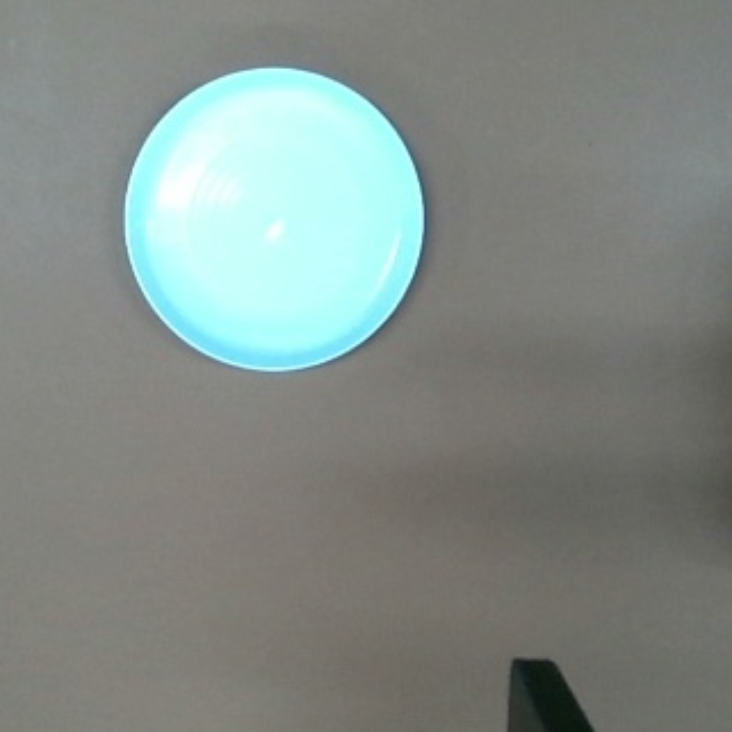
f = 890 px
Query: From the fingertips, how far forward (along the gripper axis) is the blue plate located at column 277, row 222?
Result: Looks like 410 millimetres.
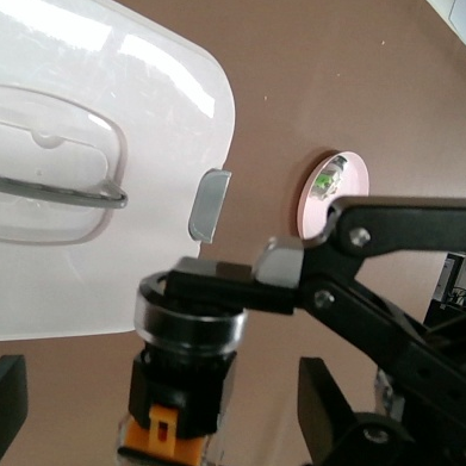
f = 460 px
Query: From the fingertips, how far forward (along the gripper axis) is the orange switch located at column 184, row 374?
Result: Looks like 10 millimetres.
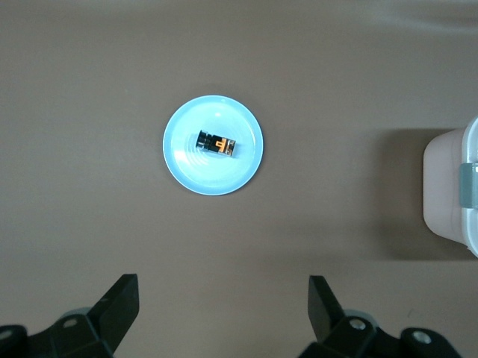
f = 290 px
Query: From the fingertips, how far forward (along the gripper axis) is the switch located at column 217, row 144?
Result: Looks like 364 millimetres.
